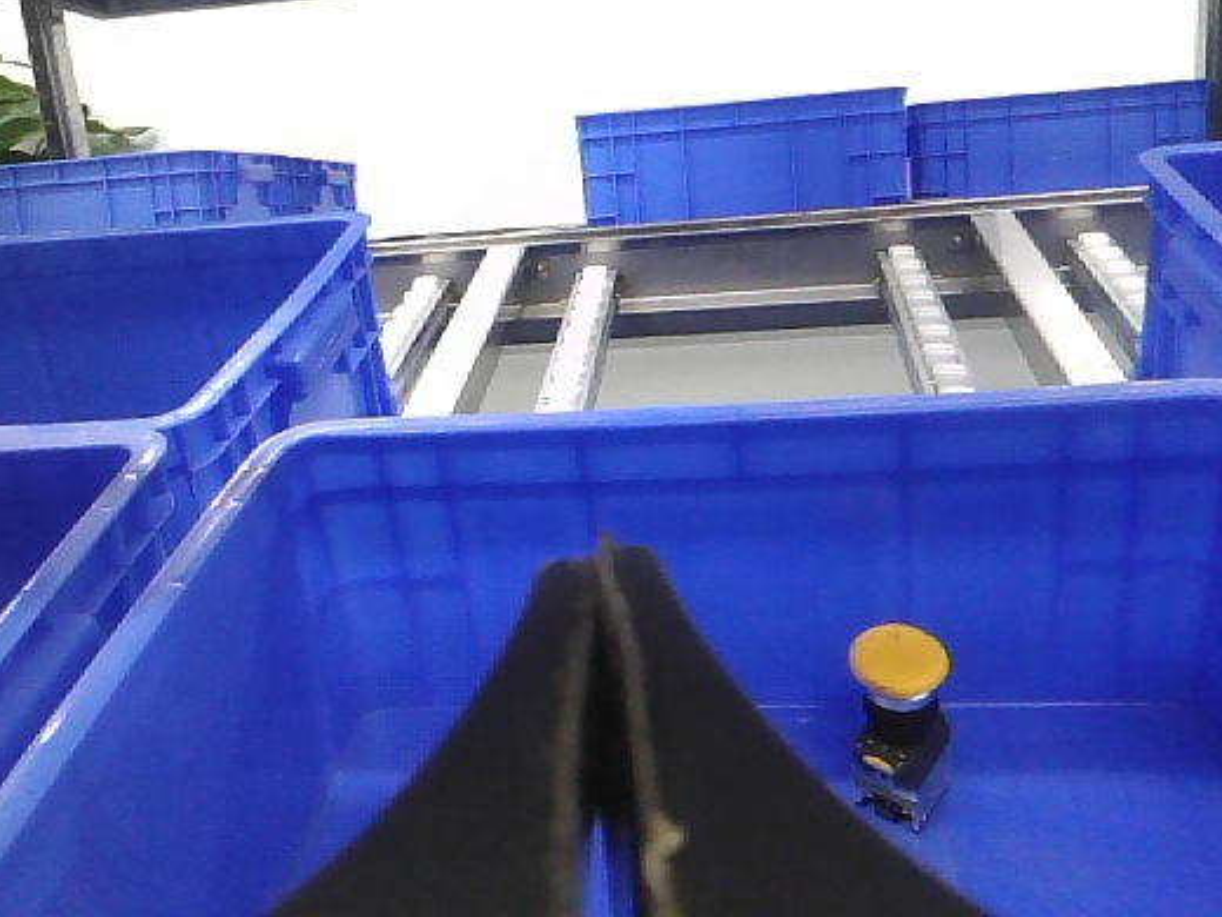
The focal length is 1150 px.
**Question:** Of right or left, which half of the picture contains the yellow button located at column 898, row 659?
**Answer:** right

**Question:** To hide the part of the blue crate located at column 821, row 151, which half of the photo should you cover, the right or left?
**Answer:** right

